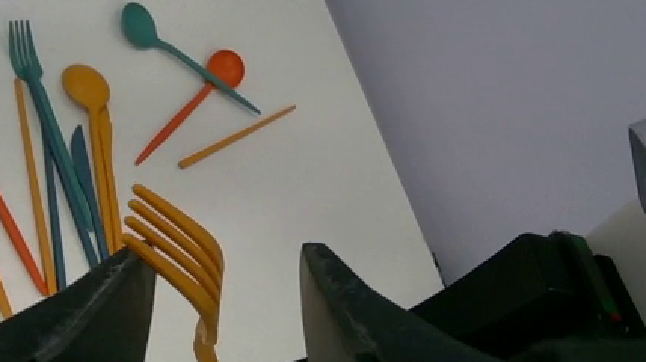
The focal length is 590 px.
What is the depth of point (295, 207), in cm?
63.2
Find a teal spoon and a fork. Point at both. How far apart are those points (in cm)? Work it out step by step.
Teal spoon: at (139, 26), depth: about 55.2 cm
Fork: at (24, 62), depth: about 47.2 cm
Difference in the image plane: about 9.2 cm
Depth difference = 55.2 - 47.2 = 8.0 cm
Total distance = sqrt(difference in the image plane^2 + depth difference^2) = sqrt(9.2^2 + 8.0^2) = 12.2 cm
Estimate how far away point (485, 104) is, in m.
0.726
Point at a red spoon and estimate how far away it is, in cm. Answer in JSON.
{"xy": [227, 64], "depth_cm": 60.9}
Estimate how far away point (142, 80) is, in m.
0.548
